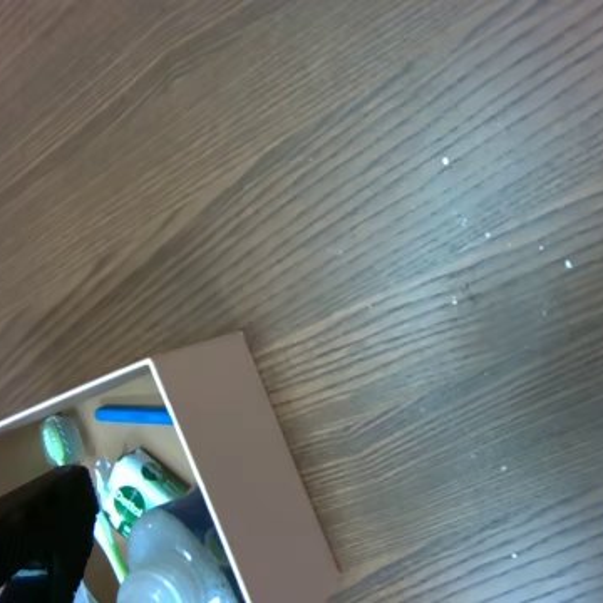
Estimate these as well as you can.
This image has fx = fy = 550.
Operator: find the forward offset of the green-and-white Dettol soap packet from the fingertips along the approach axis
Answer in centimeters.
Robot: 22.7 cm
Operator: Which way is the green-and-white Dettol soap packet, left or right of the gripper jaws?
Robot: left
